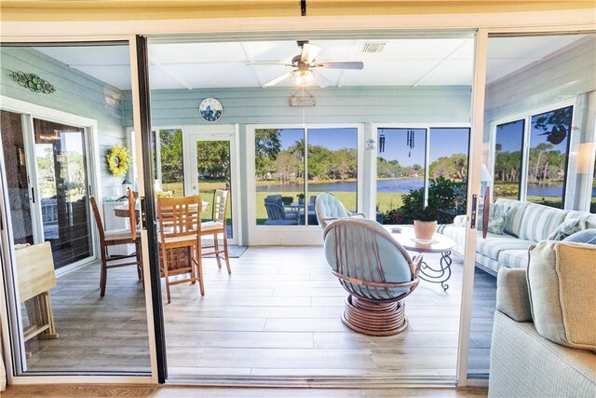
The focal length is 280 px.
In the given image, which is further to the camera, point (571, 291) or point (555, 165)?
point (555, 165)

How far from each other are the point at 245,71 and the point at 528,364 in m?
4.18

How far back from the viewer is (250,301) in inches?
114

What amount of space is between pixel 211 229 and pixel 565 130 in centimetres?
357

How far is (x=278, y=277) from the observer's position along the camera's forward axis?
3.54m

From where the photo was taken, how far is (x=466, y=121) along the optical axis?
16.1 feet

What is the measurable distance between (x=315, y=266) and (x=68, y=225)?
115 inches

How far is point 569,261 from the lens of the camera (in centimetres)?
114

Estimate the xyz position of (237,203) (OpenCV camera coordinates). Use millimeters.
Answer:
(-1094, 85, 5074)

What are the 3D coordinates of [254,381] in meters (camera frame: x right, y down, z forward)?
(-0.28, 1.18, 1.80)

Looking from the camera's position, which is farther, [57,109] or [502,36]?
[57,109]

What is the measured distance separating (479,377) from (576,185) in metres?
1.70

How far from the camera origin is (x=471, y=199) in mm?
1635

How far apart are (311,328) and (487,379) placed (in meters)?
1.25

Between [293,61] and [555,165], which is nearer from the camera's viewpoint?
[555,165]

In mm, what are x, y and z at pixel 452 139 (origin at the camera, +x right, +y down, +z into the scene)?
(2741, -1060, 4953)

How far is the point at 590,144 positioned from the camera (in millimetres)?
2117

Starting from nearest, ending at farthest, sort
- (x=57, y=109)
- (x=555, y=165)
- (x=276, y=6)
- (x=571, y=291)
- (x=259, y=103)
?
(x=571, y=291), (x=276, y=6), (x=555, y=165), (x=57, y=109), (x=259, y=103)

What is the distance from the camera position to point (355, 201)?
5.11 m

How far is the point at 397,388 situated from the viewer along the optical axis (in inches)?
68.4

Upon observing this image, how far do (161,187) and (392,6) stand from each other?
4.56 meters

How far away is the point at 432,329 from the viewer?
2.37m

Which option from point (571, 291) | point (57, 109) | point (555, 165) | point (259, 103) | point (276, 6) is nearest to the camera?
point (571, 291)
